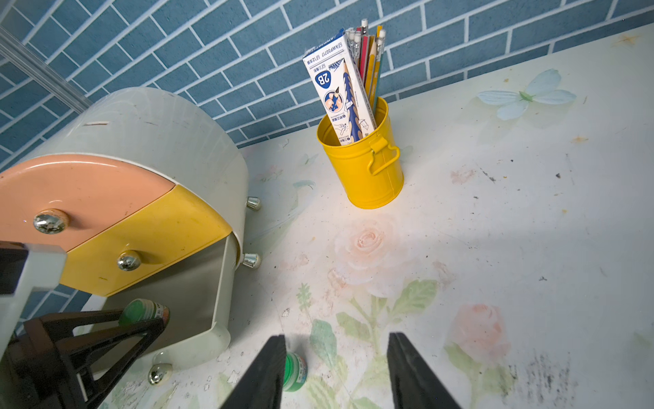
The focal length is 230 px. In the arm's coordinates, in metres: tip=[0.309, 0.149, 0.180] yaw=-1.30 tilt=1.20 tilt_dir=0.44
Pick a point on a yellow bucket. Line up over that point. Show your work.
Yellow bucket: at (364, 162)
Spot straight below the gripper: (406, 388)
Gap right in the image ≈ 0.006 m, after correcting for the viewing angle (in raw pixels, the point is left of the landing spot)
Gap up in the image ≈ 0.205 m
Image right, in the arm's axes = (cos(yaw), sin(yaw)) = (cos(-1.30), sin(-1.30)) = (0.267, -0.964)
Image up, in the arm's axes = (-sin(yaw), cos(yaw)) = (0.964, 0.267)
Move = gap right × image right + gap up × image up = 0.006 × (0.267, -0.964) + 0.205 × (0.964, 0.267) = (0.199, 0.049) m
New position = tip + move = (0.309, 0.149) + (0.199, 0.049) = (0.508, 0.198) m
Length of the move = √(0.199² + 0.049²) = 0.205 m
Lined up before moving (within 0.02 m)? 0.205 ≥ 0.02, so no
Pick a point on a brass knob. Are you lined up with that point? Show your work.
Brass knob: at (58, 219)
Spot straight below the gripper: (406, 388)
Gap right in the image ≈ -0.270 m
Gap up in the image ≈ 0.113 m
Image right, in the arm's axes = (cos(yaw), sin(yaw)) = (cos(-1.30), sin(-1.30)) = (0.267, -0.964)
Image up, in the arm's axes = (-sin(yaw), cos(yaw)) = (0.964, 0.267)
Move = gap right × image right + gap up × image up = -0.270 × (0.267, -0.964) + 0.113 × (0.964, 0.267) = (0.037, 0.290) m
New position = tip + move = (0.309, 0.149) + (0.037, 0.290) = (0.346, 0.439) m
Length of the move = √(0.037² + 0.290²) = 0.292 m
Lined up (within 0.02 m)? 0.292 ≥ 0.02, so no
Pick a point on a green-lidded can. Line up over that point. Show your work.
Green-lidded can: at (296, 364)
Spot straight below the gripper: (406, 388)
Gap right in the image ≈ -0.106 m
Gap up in the image ≈ 0.020 m
Image right, in the arm's axes = (cos(yaw), sin(yaw)) = (cos(-1.30), sin(-1.30)) = (0.267, -0.964)
Image up, in the arm's axes = (-sin(yaw), cos(yaw)) = (0.964, 0.267)
Move = gap right × image right + gap up × image up = -0.106 × (0.267, -0.964) + 0.020 × (0.964, 0.267) = (-0.009, 0.108) m
New position = tip + move = (0.309, 0.149) + (-0.009, 0.108) = (0.300, 0.257) m
Length of the move = √((-0.009)² + 0.108²) = 0.108 m
Lined up before moving (within 0.02 m)? 0.108 ≥ 0.02, so no
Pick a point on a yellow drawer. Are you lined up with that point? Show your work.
Yellow drawer: at (175, 226)
Spot straight below the gripper: (406, 388)
Gap right in the image ≈ -0.211 m
Gap up in the image ≈ 0.136 m
Image right, in the arm's axes = (cos(yaw), sin(yaw)) = (cos(-1.30), sin(-1.30)) = (0.267, -0.964)
Image up, in the arm's axes = (-sin(yaw), cos(yaw)) = (0.964, 0.267)
Move = gap right × image right + gap up × image up = -0.211 × (0.267, -0.964) + 0.136 × (0.964, 0.267) = (0.075, 0.240) m
New position = tip + move = (0.309, 0.149) + (0.075, 0.240) = (0.384, 0.389) m
Length of the move = √(0.075² + 0.240²) = 0.251 m
Lined up (within 0.02 m)? 0.251 ≥ 0.02, so no
